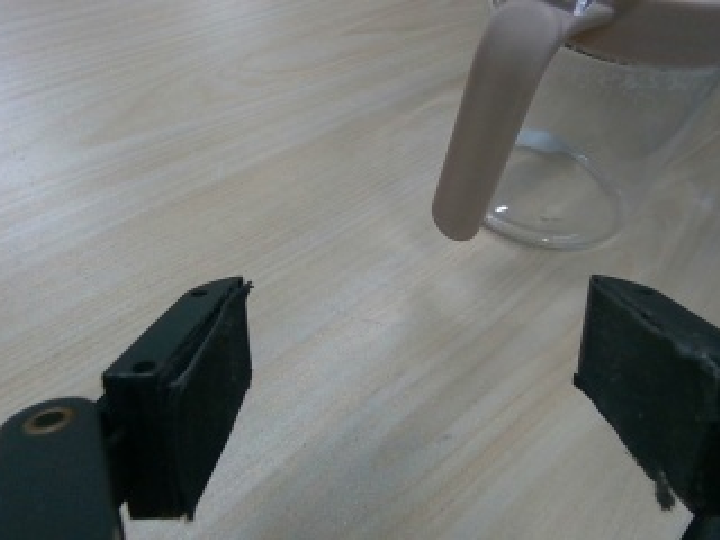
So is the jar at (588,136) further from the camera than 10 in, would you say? no
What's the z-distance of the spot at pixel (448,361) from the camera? 6.2 in
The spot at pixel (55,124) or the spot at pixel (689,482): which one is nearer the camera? the spot at pixel (689,482)
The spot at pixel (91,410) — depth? 2.6 in
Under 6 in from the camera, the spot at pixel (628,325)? yes
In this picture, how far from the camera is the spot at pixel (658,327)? 2.9 in
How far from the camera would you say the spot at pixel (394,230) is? 7.6 in
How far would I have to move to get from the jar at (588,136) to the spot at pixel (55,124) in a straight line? 8.6 in
